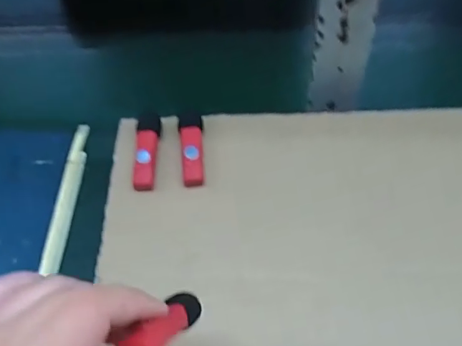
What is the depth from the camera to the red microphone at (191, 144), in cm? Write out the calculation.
Opposite edges: (190, 111), (192, 186)
Real size across the view ≈ 5.6 cm
Size in the image = √((192 − 190)² + (186 − 111)²) = 75 px
Focal length ≈ 500 px
Depth = focal length × real size ÷ size in the image = 500 × 5.6 ÷ 75 = 37.3 cm
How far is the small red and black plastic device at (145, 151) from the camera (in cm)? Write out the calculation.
Opposite edges: (151, 112), (144, 190)
Real size across the view ≈ 5.9 cm
Size in the image = √((151 − 144)² + (190 − 112)²) = 78 px
Depth = focal length × real size ÷ size in the image = 500 × 5.9 ÷ 78 = 37.8 cm
